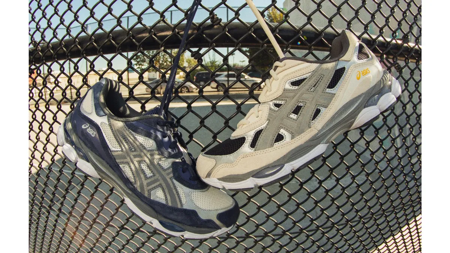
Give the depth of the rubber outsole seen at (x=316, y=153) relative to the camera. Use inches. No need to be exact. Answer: 19 inches
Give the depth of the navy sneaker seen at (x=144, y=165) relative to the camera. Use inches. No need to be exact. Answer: 18 inches
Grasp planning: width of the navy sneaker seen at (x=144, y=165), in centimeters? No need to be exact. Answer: 12 centimeters
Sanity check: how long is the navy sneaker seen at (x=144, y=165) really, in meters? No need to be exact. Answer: 0.27 meters
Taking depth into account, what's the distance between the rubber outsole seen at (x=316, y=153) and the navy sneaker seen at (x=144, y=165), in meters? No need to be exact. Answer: 0.24 meters
